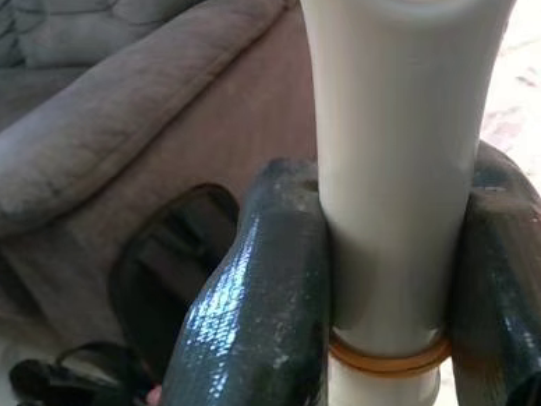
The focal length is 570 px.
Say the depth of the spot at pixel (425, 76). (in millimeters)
59 millimeters

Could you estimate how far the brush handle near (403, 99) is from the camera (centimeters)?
6.1 centimeters

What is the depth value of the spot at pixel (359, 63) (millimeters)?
61 millimeters

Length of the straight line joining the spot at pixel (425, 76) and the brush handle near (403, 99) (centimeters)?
0.4 centimeters

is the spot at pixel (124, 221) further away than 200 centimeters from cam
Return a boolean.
false

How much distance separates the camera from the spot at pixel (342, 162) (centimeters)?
7.0 centimeters

